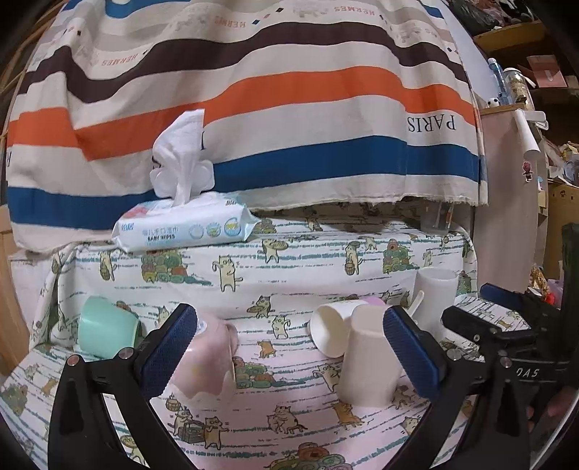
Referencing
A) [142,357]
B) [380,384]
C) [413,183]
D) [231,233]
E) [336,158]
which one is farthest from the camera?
[413,183]

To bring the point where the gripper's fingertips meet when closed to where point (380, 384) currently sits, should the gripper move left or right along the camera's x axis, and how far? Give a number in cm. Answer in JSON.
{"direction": "right", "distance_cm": 9.2}

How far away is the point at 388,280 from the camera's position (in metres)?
0.38

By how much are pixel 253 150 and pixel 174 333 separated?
327 mm

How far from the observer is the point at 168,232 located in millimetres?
267

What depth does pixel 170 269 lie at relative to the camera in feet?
0.94

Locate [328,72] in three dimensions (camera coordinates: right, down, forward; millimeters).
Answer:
(71, -301, 309)

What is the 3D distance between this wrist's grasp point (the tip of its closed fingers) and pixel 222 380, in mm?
138

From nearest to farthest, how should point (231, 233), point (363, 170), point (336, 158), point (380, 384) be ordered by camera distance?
point (380, 384) → point (231, 233) → point (363, 170) → point (336, 158)

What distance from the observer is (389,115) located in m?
0.30

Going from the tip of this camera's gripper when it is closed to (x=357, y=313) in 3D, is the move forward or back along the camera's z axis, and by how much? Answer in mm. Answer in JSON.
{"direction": "forward", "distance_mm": 80}

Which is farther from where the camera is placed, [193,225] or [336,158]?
[336,158]

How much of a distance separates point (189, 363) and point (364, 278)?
11.62 inches

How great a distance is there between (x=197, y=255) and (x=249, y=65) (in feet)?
1.09

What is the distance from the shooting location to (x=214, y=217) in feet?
0.94

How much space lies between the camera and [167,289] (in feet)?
0.95

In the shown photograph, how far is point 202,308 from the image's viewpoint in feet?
0.97

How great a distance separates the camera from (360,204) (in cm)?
52.6

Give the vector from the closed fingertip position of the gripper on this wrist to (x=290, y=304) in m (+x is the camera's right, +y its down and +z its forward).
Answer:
(0.004, 0.064, 0.209)

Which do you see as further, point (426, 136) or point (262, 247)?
point (426, 136)

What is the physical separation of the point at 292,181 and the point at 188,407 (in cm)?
37.0

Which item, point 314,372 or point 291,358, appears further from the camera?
point 291,358

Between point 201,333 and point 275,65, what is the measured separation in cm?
41.1

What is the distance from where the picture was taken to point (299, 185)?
0.38 metres

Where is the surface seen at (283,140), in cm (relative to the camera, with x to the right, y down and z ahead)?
(-0.9, -17.0, 34.6)

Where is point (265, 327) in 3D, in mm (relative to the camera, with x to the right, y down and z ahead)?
(-37, 142, 349)

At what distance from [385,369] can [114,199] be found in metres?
0.46
